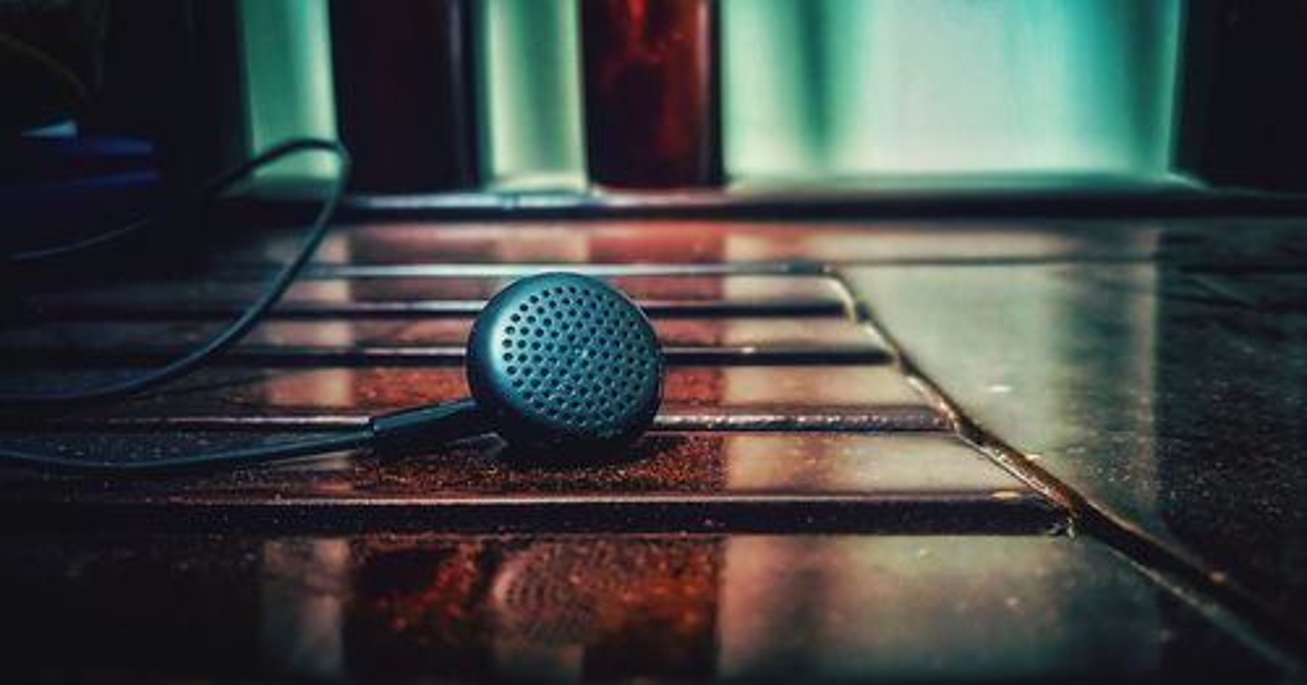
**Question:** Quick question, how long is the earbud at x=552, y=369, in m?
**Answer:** Probably 0.024 meters.

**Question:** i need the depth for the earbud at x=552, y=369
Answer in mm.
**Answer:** Maybe 141 millimeters.

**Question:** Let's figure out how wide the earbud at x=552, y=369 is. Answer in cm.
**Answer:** 1.4 centimeters wide.

